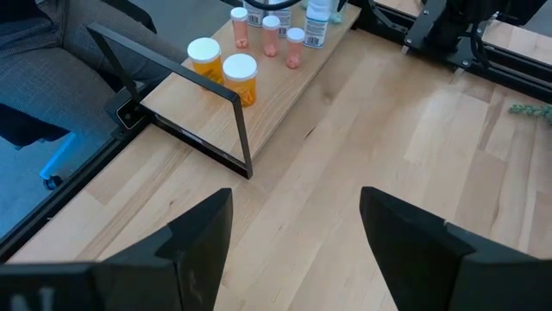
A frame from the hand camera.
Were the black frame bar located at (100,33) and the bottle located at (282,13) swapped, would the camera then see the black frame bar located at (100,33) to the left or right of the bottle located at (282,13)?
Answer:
right
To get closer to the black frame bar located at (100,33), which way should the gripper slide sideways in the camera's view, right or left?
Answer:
left
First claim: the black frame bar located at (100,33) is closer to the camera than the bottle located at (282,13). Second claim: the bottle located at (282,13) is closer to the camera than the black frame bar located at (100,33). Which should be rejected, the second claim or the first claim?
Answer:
the second claim
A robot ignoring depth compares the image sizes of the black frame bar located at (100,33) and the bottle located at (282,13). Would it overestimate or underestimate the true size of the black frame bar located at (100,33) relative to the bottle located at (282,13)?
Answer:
overestimate
